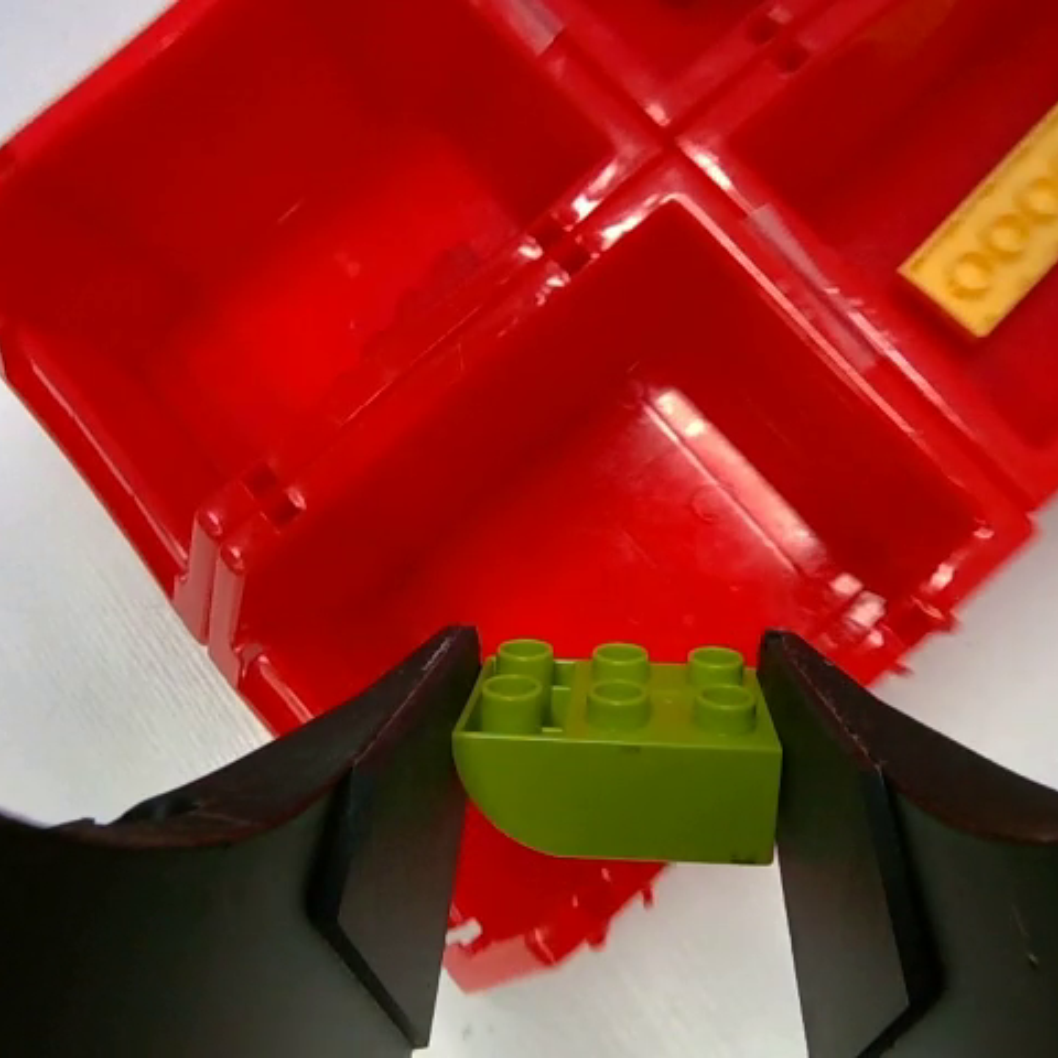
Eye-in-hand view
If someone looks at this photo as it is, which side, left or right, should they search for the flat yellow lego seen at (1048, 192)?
Right
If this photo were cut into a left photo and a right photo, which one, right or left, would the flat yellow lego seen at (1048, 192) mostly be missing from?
Left
